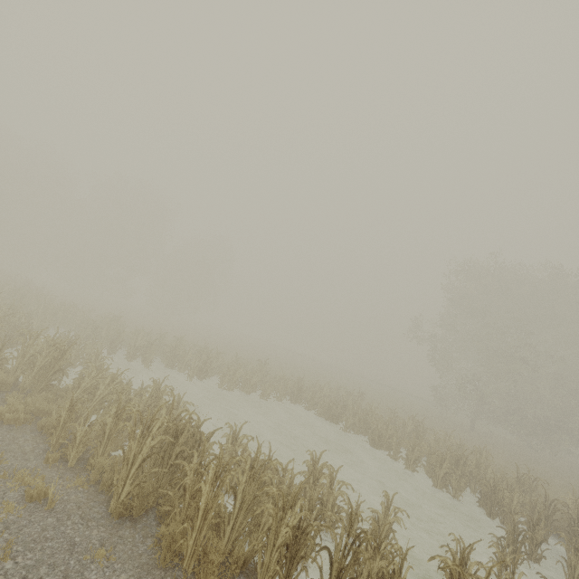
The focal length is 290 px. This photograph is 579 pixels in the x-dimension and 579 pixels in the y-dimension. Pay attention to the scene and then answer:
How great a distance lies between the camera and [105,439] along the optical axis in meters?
6.46

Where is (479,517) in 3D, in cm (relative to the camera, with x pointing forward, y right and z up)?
(1147, 754, -901)

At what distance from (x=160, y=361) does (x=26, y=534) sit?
1571cm

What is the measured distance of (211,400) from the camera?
16.0 m

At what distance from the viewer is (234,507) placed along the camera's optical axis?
212 inches

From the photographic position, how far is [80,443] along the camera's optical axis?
6.29 m

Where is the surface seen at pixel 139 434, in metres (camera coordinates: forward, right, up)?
(5.55, -2.87, -2.79)

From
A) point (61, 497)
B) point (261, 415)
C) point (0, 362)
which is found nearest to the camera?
point (61, 497)

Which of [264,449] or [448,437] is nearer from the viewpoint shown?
[264,449]

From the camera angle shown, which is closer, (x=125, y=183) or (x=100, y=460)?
(x=100, y=460)

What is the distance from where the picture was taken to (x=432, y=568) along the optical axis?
26.1 ft

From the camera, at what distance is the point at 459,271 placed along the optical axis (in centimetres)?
2969

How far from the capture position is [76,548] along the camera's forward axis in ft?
14.6

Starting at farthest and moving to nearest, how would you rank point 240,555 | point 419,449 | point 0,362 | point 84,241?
point 84,241
point 419,449
point 0,362
point 240,555

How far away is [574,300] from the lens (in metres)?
28.0

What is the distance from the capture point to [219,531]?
5543 millimetres

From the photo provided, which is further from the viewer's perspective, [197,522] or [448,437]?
[448,437]

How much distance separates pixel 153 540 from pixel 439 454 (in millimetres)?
11960

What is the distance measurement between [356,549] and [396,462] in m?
11.3
